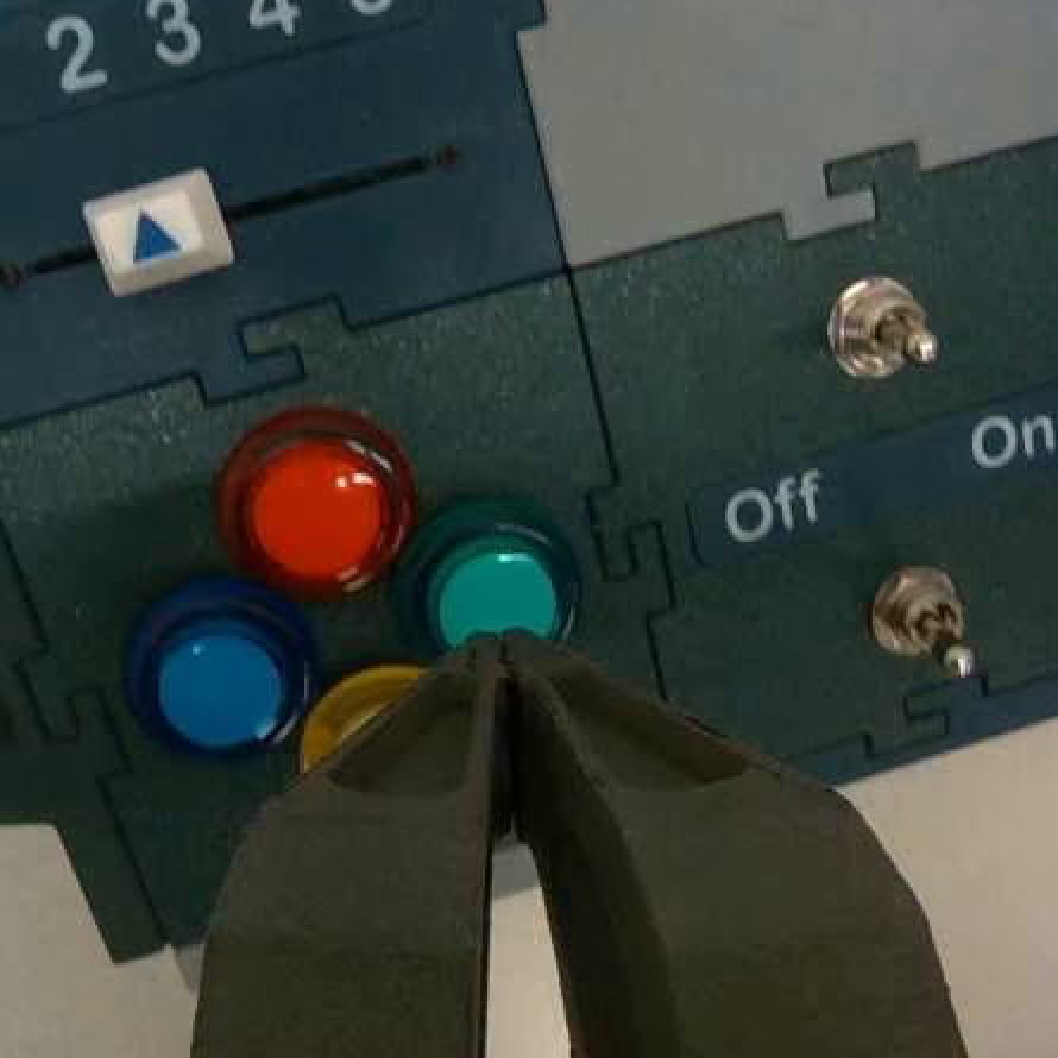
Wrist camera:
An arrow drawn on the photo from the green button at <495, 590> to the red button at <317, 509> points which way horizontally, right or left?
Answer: left
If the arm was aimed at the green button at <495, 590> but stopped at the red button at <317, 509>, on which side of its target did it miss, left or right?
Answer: left
